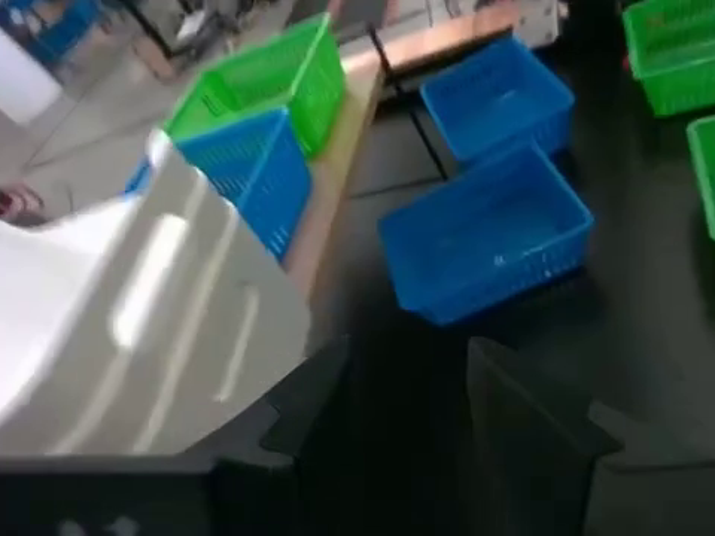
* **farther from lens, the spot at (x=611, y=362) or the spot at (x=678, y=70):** the spot at (x=678, y=70)
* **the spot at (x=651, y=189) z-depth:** 407 mm
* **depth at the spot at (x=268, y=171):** 306 mm
